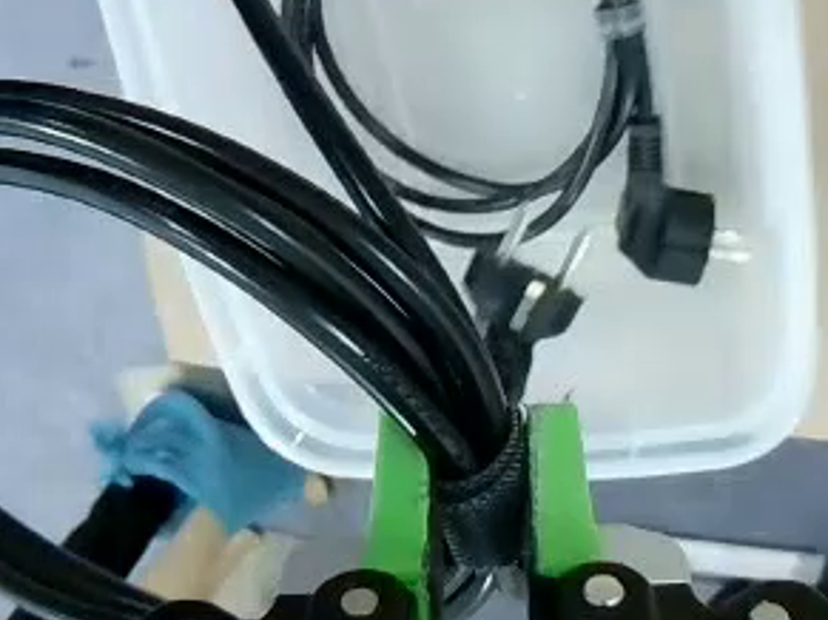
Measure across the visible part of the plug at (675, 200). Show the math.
Real size: about 3.5 cm
Edges: (621, 200), (712, 200)
Apparent size = 712 - 621 = 91 px
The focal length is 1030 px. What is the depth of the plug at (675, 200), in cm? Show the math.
Depth = focal length * real size / apparent size = 1030 * 3.5 / 91 = 39.6 cm
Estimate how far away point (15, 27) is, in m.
1.52
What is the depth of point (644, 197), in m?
0.38
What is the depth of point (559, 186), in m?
0.40
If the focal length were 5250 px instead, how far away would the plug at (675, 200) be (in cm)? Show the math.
Depth = focal length * real size / apparent size = 5250 * 3.5 / 91 = 201.9 cm
